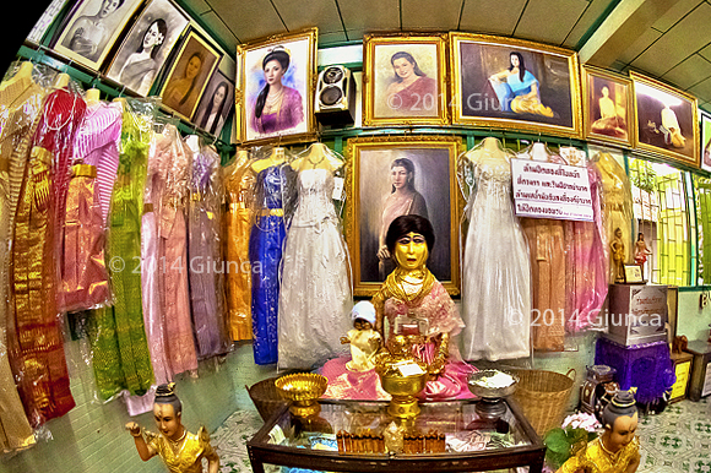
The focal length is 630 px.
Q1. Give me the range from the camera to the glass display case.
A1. 2.39m

